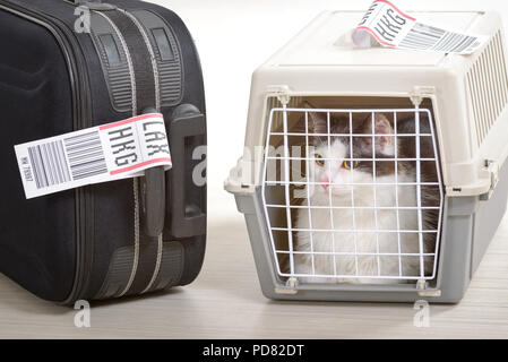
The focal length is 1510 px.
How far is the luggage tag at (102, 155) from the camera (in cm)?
177.5
